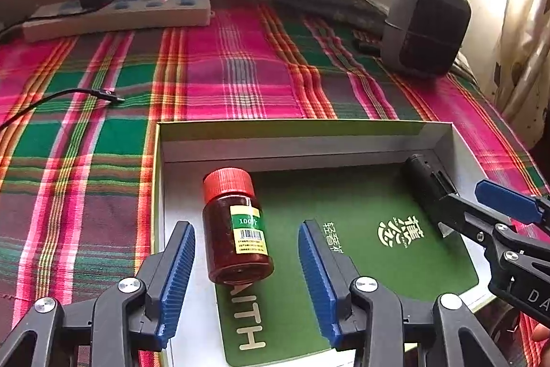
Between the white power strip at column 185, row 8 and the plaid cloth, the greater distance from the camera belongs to the white power strip.
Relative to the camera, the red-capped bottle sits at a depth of 13 centimeters.
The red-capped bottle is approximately 3 centimeters in width.
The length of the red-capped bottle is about 6 centimeters.
